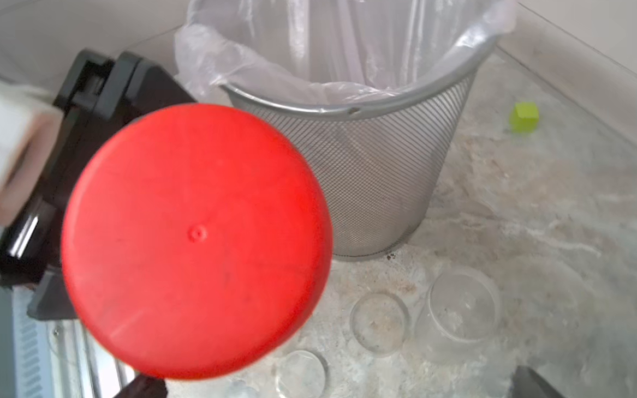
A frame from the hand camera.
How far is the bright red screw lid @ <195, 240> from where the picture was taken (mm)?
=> 86 millimeters
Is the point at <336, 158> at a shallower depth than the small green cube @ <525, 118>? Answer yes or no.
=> Yes
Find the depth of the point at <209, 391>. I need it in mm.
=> 434 millimeters
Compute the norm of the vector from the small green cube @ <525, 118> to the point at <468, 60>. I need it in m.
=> 0.355 meters
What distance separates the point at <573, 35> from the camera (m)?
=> 0.531 meters
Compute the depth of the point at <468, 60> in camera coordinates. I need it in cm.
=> 24.7 centimeters
